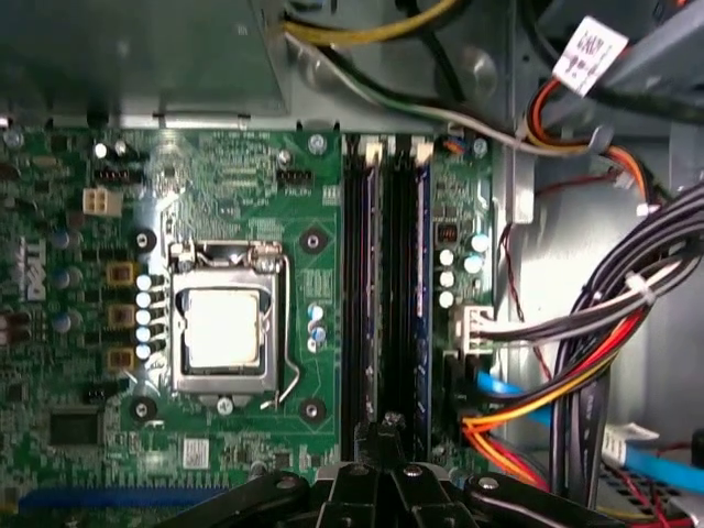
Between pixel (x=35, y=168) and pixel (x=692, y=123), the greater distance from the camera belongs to pixel (x=35, y=168).
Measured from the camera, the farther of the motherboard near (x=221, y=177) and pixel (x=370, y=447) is the motherboard near (x=221, y=177).
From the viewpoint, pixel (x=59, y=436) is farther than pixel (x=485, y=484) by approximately 9.4 centimetres.
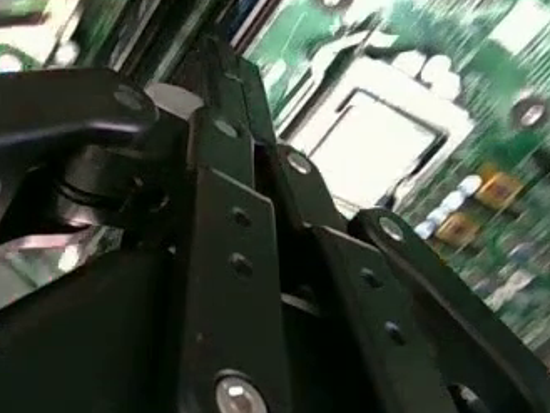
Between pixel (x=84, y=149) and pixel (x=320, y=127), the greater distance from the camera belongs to pixel (x=320, y=127).
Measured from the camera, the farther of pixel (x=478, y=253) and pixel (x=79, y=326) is pixel (x=478, y=253).
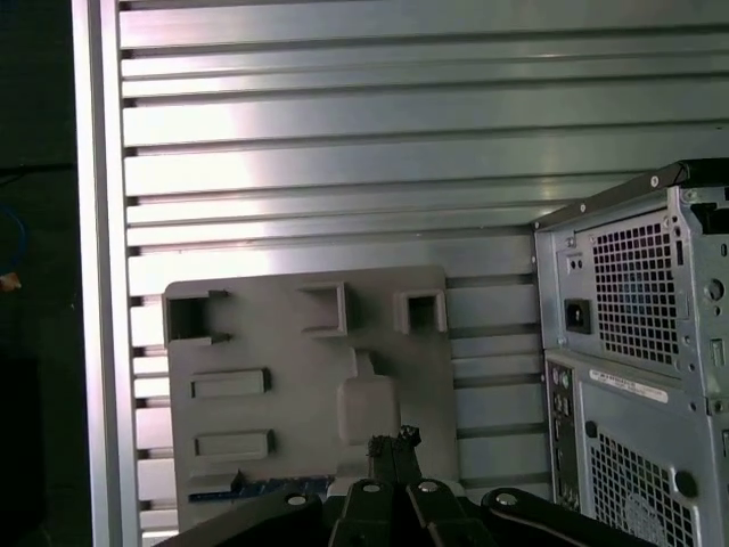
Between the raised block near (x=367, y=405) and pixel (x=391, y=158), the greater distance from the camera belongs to pixel (x=391, y=158).
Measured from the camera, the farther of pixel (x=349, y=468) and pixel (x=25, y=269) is pixel (x=25, y=269).
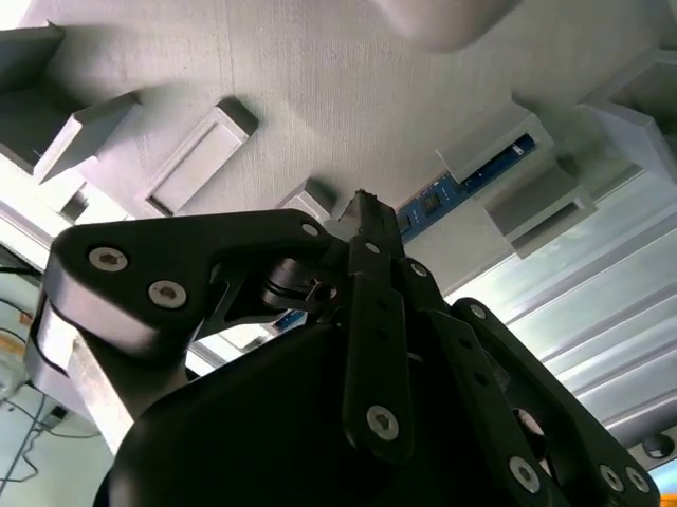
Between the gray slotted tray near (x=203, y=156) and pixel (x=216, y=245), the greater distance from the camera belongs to the gray slotted tray near (x=203, y=156).
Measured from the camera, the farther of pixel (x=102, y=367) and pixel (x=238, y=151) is pixel (x=238, y=151).
